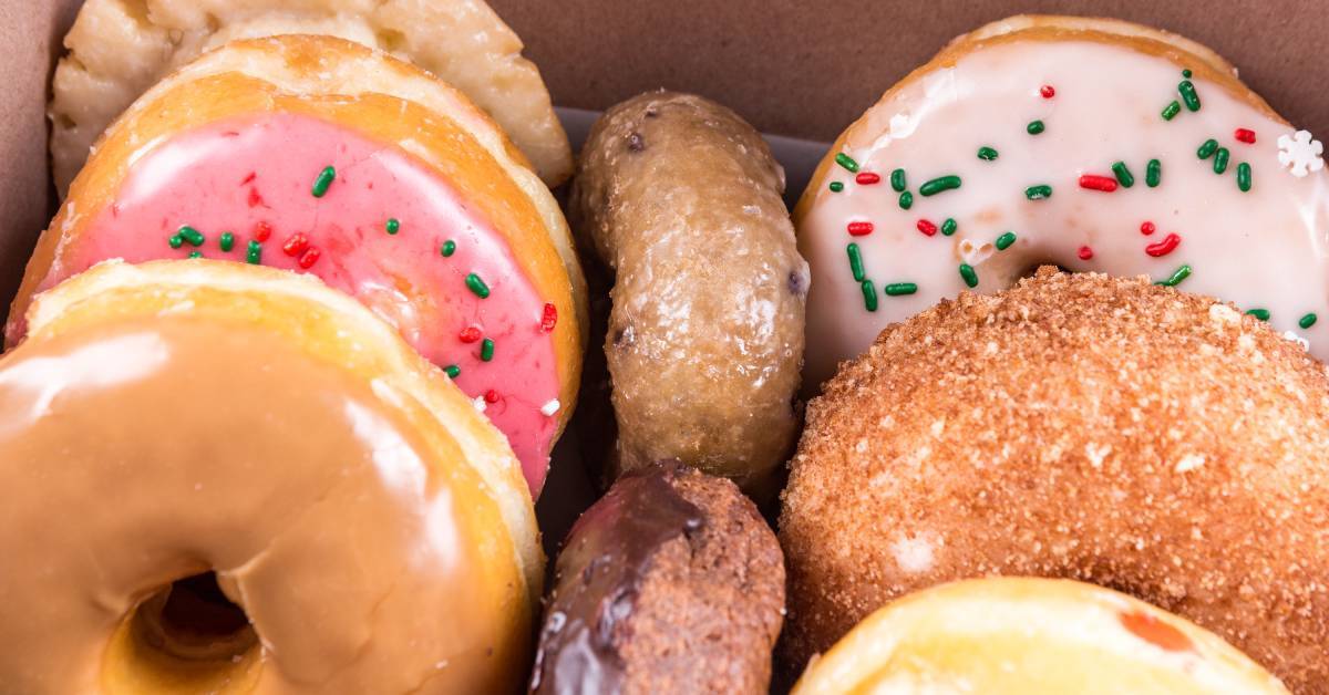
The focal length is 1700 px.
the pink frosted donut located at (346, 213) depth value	27.0 cm
